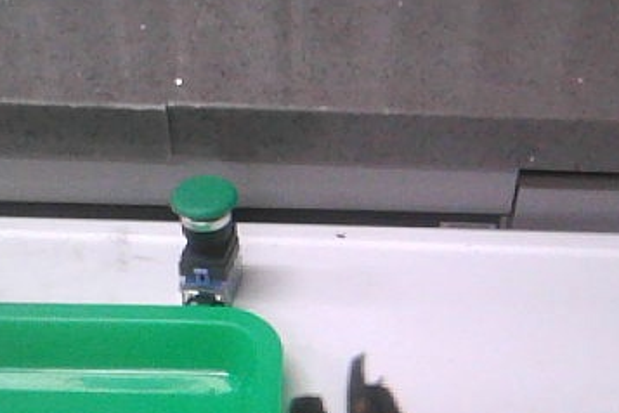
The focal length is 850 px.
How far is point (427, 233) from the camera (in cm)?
58.0
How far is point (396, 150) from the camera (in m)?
0.540
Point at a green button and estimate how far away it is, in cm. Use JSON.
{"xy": [203, 196], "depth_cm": 48.4}
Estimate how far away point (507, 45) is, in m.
0.599
